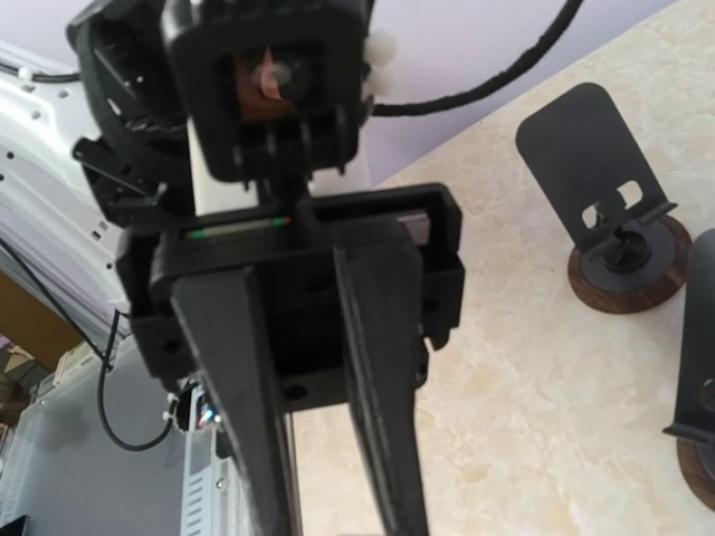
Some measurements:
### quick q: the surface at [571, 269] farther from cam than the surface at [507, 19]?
no

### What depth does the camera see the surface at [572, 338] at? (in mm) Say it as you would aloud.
three hundred eighty-three millimetres

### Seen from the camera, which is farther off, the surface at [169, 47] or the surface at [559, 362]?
the surface at [559, 362]

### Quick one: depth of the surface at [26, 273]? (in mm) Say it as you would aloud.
six hundred sixty-one millimetres

